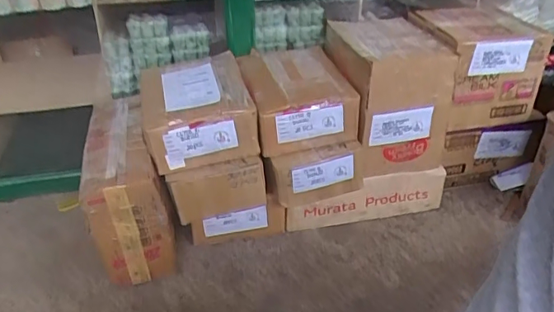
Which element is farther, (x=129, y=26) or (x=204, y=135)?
(x=129, y=26)

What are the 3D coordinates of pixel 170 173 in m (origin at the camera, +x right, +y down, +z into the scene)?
(-0.251, 0.042, 1.186)

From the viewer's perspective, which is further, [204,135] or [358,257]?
[358,257]

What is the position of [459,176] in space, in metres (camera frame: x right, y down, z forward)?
(0.592, 0.066, 1.635)

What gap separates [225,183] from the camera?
1.226 m

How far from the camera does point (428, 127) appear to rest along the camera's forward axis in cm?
144.2

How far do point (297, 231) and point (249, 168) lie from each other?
290mm

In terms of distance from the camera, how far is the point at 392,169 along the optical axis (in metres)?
1.448

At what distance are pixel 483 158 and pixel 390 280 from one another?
614mm

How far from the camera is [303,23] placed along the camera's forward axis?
1708 mm

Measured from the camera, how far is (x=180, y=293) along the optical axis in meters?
1.231

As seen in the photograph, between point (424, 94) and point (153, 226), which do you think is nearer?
point (153, 226)

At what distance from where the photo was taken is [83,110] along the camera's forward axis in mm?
1420

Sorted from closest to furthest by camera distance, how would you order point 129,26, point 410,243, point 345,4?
point 129,26 < point 410,243 < point 345,4

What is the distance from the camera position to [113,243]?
3.845ft

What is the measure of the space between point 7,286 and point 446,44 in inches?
51.62

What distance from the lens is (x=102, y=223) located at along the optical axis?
1.136 meters

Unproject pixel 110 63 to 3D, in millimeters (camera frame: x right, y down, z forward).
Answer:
(-454, -251, 1377)

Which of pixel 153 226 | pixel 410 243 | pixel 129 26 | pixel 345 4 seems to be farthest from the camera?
pixel 345 4

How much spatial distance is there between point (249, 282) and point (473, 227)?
2.369 feet

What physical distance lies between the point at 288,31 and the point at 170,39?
0.496 meters

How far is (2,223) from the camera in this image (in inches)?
55.15

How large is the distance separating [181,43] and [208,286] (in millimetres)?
648
